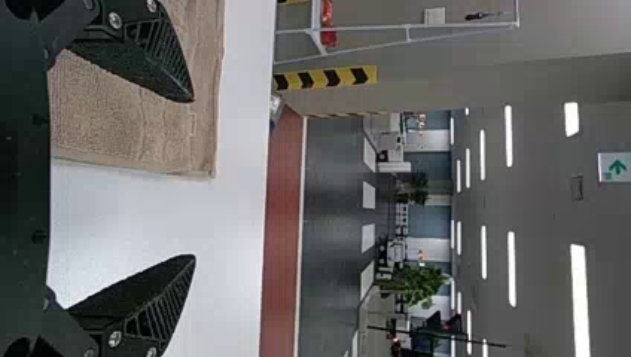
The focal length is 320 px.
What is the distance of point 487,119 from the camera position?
761.3 centimetres

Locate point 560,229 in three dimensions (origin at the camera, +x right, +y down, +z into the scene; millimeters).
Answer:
(2832, 622, 3778)

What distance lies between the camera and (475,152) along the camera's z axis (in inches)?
368.84

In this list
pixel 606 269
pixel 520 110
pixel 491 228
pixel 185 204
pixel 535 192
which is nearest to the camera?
pixel 185 204

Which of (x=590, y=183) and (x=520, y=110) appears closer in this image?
(x=590, y=183)

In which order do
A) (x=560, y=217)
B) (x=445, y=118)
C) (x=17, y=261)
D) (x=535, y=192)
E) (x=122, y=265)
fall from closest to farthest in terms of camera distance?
1. (x=17, y=261)
2. (x=122, y=265)
3. (x=560, y=217)
4. (x=535, y=192)
5. (x=445, y=118)

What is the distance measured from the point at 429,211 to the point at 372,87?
11343 millimetres

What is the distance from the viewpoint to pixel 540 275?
434.5 cm

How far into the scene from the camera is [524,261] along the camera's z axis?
4989mm

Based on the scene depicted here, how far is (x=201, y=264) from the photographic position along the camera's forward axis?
39.6 cm

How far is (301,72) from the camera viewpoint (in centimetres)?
225.0

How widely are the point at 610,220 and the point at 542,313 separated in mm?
2081

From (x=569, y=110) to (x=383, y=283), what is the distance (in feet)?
19.793

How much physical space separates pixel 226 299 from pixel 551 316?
4.872 m

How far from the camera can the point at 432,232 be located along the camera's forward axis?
1267.9 centimetres

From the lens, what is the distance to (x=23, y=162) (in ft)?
0.336

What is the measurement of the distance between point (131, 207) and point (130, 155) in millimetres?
50

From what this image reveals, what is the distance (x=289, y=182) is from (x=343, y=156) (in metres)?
2.212

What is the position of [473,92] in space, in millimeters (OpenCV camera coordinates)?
(1110, -609, 2322)

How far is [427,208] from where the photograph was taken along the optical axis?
12.721m

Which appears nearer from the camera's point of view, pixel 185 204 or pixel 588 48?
pixel 185 204

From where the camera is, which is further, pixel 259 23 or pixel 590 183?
pixel 590 183

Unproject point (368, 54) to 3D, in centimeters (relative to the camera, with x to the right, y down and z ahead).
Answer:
(31.5, -80.8, 211.8)
